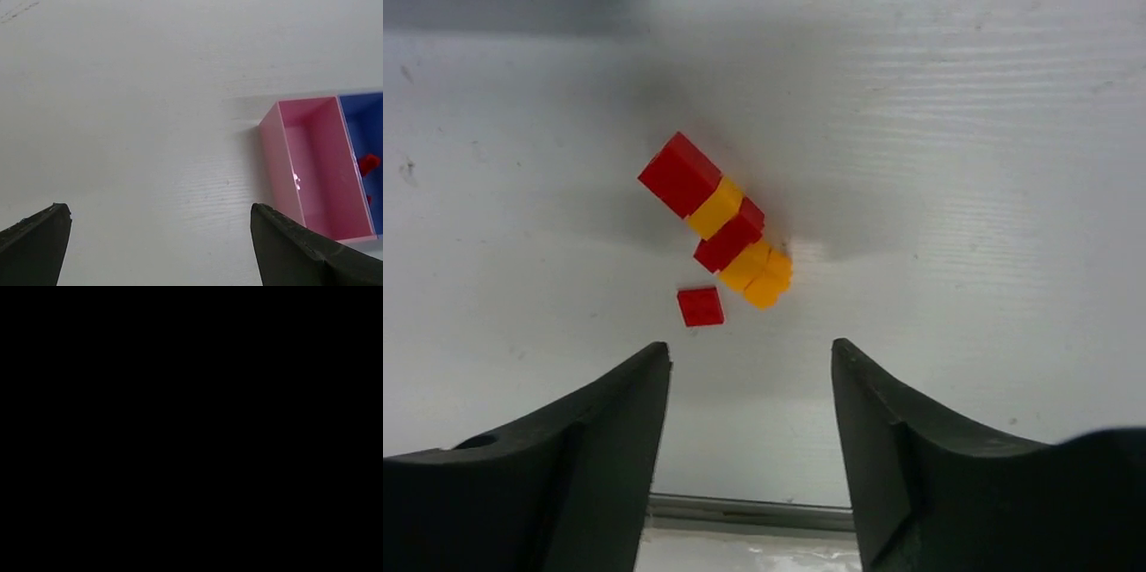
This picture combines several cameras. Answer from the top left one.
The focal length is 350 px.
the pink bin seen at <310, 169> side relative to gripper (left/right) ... right
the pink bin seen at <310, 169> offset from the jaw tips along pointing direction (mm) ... 201
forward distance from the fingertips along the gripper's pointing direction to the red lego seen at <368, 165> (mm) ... 194
